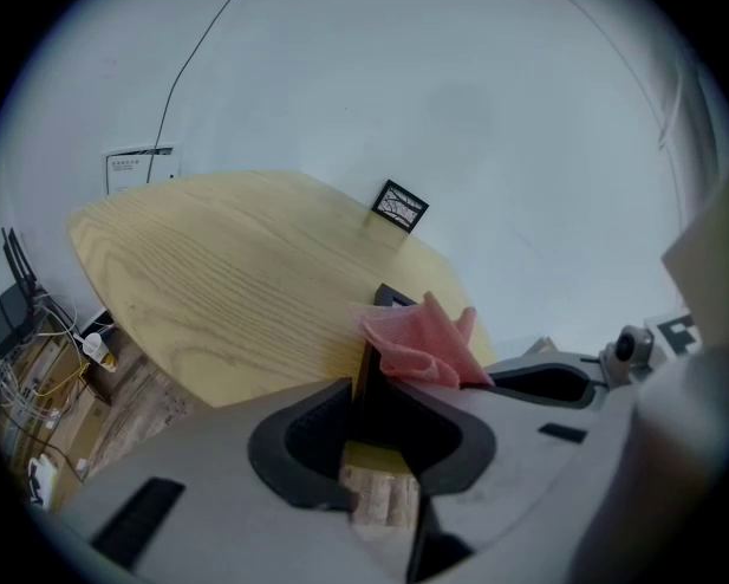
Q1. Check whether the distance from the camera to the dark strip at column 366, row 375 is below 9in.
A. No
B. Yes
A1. B. Yes

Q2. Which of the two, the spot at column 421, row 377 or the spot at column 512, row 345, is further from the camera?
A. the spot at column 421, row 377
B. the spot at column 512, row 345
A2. B. the spot at column 512, row 345

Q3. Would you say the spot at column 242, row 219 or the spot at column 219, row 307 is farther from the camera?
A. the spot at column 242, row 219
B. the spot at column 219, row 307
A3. A. the spot at column 242, row 219

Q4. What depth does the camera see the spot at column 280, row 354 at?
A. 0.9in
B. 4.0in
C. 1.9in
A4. B. 4.0in

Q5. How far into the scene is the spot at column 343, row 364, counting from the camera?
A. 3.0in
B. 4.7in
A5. B. 4.7in

